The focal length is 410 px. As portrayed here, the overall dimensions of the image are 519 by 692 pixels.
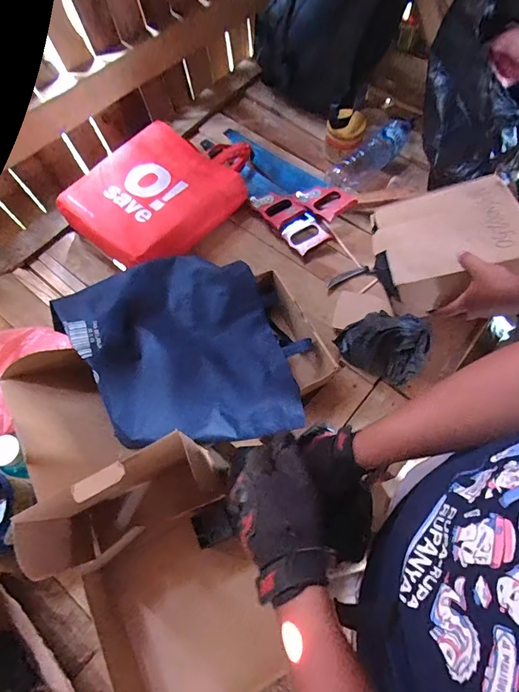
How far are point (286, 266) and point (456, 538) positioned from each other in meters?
0.783

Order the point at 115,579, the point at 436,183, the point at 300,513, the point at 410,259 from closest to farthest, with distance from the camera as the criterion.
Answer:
1. the point at 300,513
2. the point at 115,579
3. the point at 410,259
4. the point at 436,183

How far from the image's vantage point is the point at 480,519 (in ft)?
0.963

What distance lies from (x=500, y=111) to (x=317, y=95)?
0.635 m

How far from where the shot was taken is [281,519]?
1.230 ft

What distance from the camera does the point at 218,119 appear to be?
1.221 metres

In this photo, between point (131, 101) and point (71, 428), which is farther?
point (131, 101)

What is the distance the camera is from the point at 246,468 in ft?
1.367

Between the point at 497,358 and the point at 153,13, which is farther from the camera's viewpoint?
the point at 153,13

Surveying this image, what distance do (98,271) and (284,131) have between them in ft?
2.224

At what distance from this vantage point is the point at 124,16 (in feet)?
3.322

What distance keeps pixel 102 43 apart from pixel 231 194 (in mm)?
499

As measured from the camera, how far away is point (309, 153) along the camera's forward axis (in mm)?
1137

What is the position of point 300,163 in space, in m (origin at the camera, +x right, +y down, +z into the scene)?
(0.111, -0.497, 1.104)

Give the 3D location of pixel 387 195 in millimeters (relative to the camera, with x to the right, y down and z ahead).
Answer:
(308, -362, 977)

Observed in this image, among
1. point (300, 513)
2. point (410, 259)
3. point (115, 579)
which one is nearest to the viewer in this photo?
point (300, 513)

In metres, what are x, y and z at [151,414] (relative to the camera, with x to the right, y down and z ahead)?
(-0.177, 0.113, 0.667)

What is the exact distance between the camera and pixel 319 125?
1.191 meters

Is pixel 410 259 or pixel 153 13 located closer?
pixel 410 259

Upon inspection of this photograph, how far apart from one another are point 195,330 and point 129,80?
0.818m

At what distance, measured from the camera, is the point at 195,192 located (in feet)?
3.173

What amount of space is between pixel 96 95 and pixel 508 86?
98.1cm

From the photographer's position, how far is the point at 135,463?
568 millimetres
